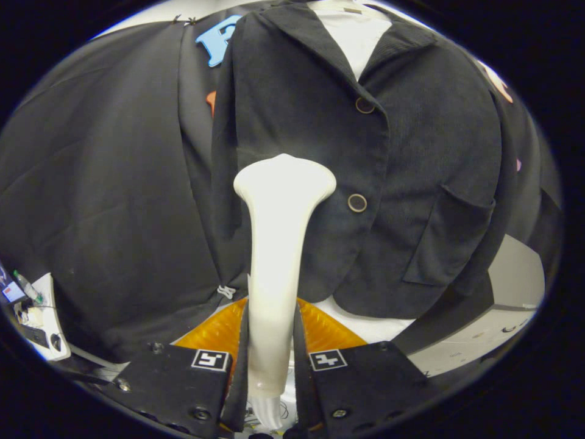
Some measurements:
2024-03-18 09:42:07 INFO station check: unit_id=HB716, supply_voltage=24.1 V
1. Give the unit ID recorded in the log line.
The unit ID recorded is HB716.
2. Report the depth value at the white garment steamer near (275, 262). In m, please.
0.125
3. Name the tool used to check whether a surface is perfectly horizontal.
A spirit level
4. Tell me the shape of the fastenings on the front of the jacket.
Round
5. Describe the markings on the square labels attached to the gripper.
They have black and white blocky patterns, like printed fiducial markers.
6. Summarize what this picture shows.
A gripper holds a white, wide-headed handheld object in front of a dark jacket hanging against a black cloth backdrop.
